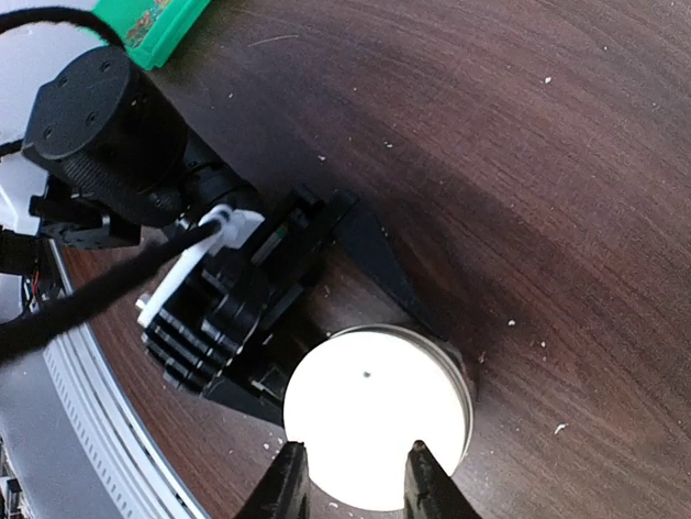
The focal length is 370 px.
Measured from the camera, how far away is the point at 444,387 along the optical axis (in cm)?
13.3

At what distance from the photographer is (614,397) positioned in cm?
15.6

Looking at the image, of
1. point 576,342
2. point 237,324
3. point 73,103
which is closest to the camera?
point 237,324

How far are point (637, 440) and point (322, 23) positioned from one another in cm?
36.9

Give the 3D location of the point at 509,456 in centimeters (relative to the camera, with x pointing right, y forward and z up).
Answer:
(9.1, 17.5, -11.0)

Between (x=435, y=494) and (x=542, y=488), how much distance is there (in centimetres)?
15.8

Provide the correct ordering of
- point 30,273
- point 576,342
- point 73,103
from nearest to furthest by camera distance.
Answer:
point 73,103 → point 576,342 → point 30,273

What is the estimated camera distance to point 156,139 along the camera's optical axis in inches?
5.88

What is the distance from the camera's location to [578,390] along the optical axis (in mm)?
166

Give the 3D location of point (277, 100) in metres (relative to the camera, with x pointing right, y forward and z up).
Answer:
(-0.054, 0.272, 0.125)

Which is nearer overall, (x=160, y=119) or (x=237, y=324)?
(x=237, y=324)

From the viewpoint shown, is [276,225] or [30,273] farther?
[30,273]

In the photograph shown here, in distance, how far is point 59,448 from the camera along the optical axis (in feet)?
1.167

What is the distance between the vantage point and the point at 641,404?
14.9cm

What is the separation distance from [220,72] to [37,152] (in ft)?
0.759

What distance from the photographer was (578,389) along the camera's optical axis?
0.166 m

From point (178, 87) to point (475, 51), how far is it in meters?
0.288

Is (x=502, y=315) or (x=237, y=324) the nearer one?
(x=237, y=324)

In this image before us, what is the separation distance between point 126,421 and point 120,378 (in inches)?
1.71

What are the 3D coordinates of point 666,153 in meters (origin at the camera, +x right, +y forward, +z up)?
(0.190, 0.157, 0.063)

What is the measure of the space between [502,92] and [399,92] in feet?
0.225

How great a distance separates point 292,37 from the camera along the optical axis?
27.8 centimetres

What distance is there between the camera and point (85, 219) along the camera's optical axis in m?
0.195
